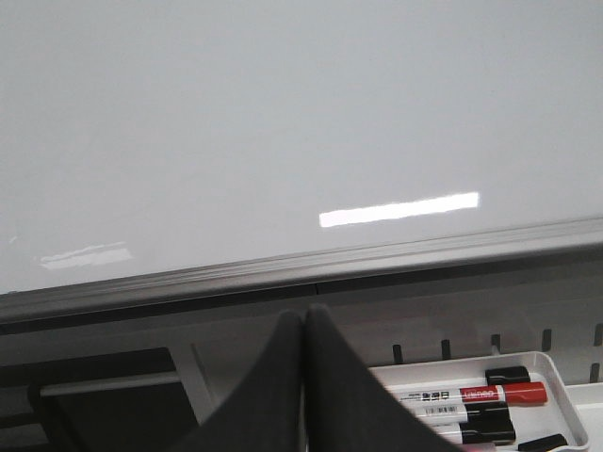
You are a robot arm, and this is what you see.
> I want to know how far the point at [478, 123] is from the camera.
30.6 centimetres
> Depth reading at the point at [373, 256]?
31.0 centimetres
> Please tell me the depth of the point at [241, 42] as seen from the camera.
33.2 centimetres
